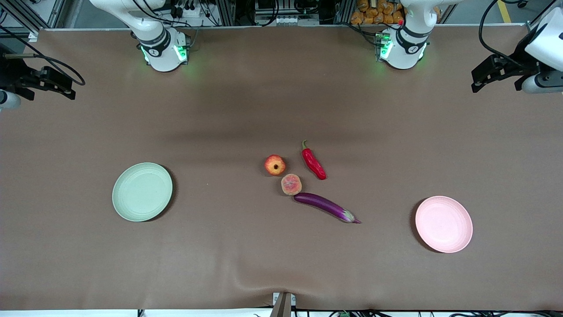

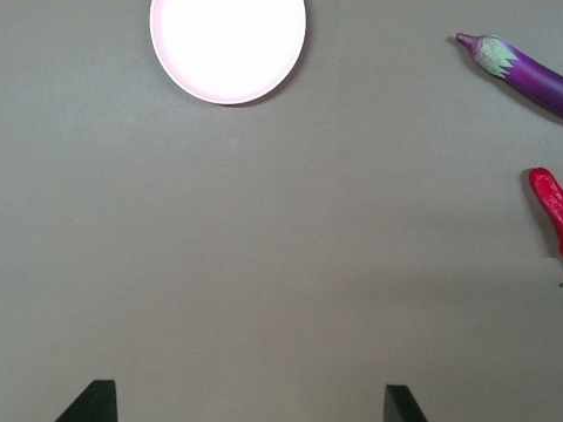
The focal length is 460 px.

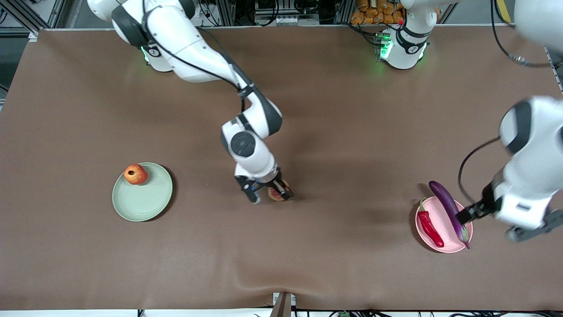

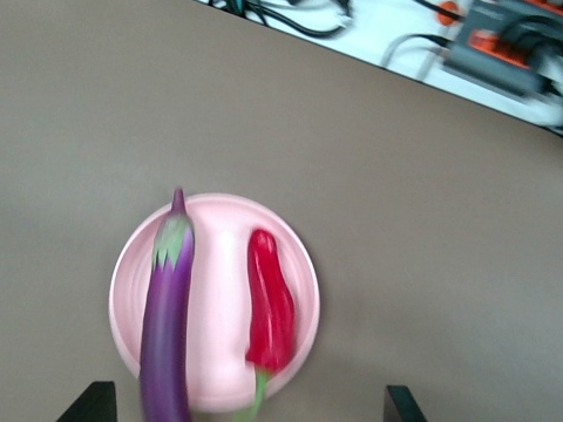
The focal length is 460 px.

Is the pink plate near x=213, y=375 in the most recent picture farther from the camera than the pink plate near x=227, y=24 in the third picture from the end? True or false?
false
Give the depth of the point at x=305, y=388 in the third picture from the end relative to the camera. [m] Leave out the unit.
0.666
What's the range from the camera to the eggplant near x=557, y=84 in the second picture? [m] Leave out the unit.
0.558
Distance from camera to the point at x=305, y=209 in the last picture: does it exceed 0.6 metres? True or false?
false
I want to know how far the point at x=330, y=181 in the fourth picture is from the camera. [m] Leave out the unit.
0.458
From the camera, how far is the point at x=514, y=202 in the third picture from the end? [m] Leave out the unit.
0.617
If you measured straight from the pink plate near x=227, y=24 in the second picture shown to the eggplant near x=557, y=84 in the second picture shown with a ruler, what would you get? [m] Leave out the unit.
0.415
